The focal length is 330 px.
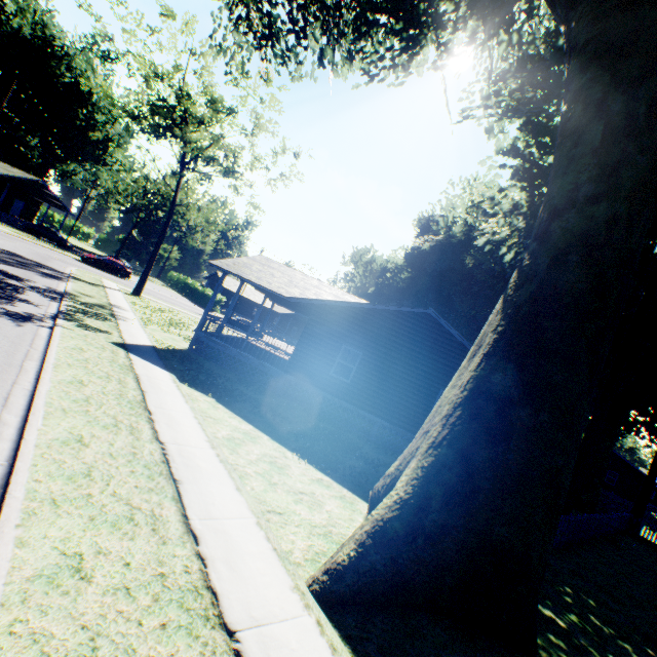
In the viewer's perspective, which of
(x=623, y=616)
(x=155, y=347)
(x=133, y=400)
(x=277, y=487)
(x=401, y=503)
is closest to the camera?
(x=401, y=503)

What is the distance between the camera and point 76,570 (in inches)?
134

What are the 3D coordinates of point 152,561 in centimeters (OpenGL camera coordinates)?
(-210, -277, -391)

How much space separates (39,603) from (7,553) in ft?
2.24

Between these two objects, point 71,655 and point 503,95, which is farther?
point 503,95

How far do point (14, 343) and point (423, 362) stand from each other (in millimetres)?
14418

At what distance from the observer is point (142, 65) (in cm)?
2241

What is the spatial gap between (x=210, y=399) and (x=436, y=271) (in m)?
23.2

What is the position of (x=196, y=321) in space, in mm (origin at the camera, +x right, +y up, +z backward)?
(-11683, 591, -29094)

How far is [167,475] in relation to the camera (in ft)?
18.5

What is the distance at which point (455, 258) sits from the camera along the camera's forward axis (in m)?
27.9

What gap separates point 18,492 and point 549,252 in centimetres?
904

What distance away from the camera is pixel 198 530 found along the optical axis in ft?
15.6

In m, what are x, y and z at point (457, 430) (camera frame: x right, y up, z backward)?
(2.26, -1.79, -5.77)

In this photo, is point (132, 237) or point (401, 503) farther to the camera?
point (132, 237)

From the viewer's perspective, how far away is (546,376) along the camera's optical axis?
18.7 feet

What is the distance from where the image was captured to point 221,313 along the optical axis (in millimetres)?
56938

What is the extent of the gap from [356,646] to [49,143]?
82.7m

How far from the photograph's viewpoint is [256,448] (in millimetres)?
8688

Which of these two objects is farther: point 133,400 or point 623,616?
point 623,616

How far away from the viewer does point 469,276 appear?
99.6ft

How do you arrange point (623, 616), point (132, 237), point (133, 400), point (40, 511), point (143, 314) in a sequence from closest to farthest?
1. point (40, 511)
2. point (133, 400)
3. point (623, 616)
4. point (143, 314)
5. point (132, 237)

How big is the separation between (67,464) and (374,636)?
16.3 ft
